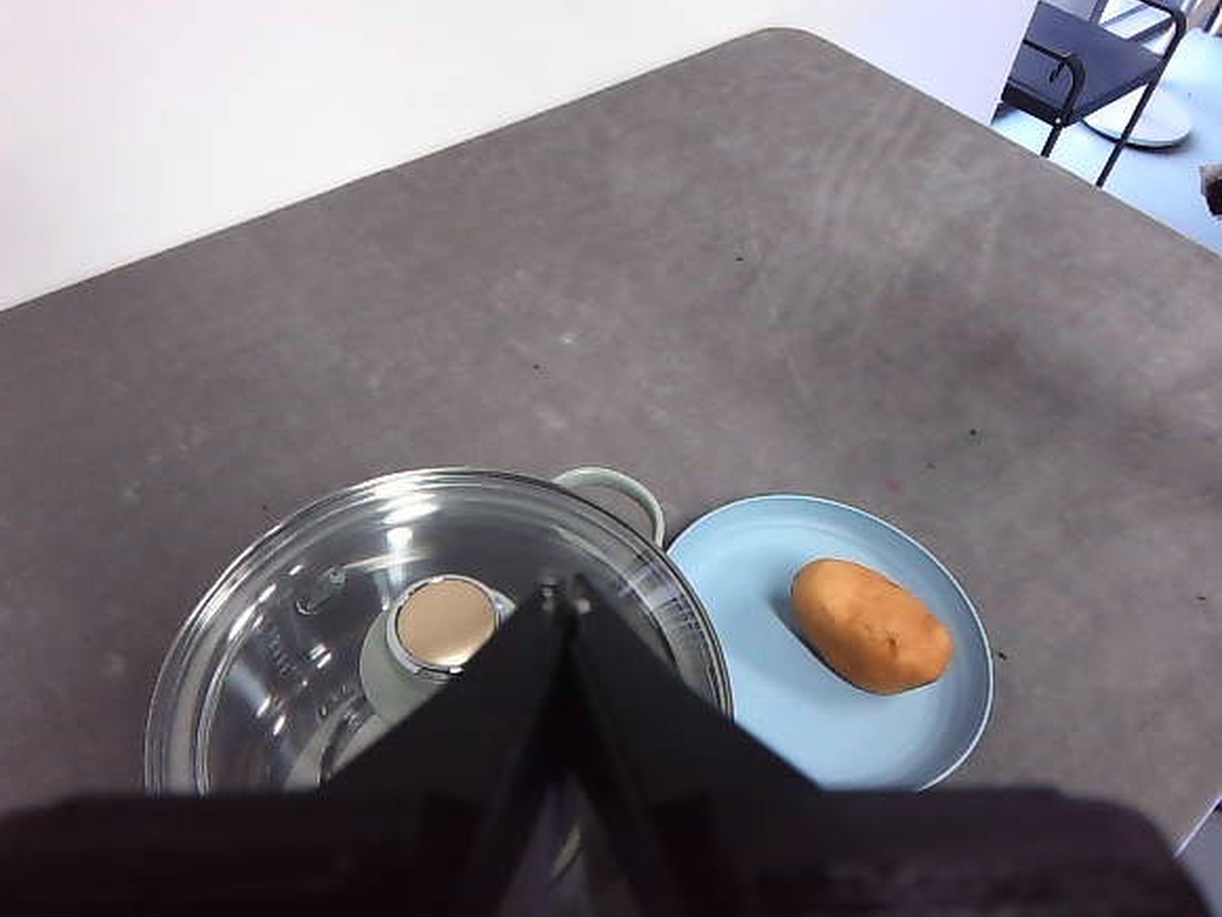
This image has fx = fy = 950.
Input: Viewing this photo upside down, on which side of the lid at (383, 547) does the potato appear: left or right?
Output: Left.
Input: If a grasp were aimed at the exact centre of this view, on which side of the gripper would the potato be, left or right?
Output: Right.
